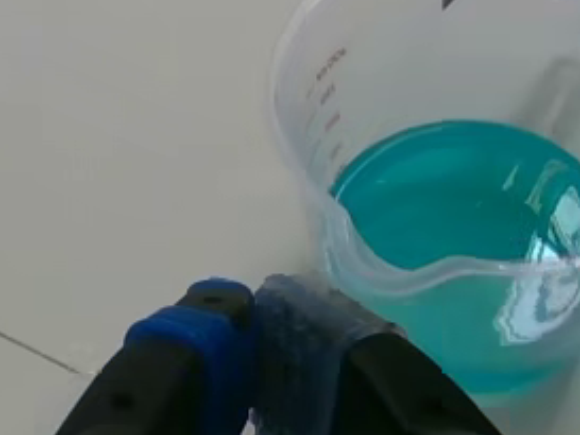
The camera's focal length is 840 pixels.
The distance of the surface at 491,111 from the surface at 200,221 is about 95mm.
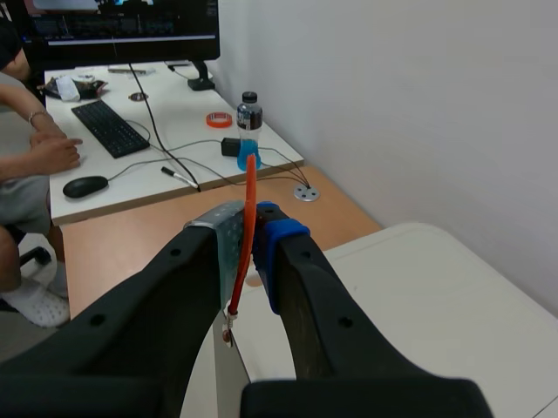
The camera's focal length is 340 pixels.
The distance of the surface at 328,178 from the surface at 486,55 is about 532mm.
